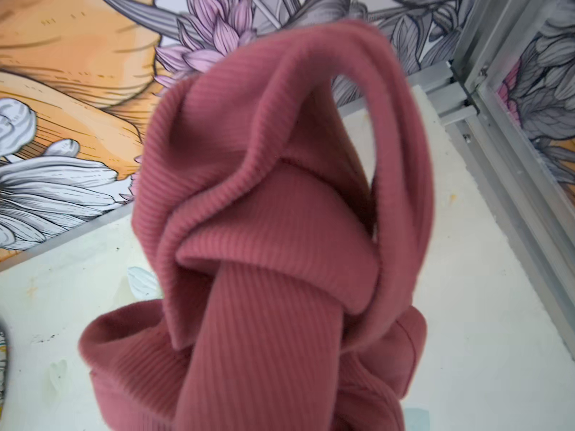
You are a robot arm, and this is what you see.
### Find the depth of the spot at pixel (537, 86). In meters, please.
Maybe 0.255m.

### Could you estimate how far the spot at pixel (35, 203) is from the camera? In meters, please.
Maybe 0.289m.

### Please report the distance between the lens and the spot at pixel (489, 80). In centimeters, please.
28.7cm or so.

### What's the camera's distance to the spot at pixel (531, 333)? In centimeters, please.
Around 19.6cm.

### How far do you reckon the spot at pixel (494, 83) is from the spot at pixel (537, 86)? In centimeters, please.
roughly 4.1cm

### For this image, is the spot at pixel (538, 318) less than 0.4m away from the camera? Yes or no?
Yes

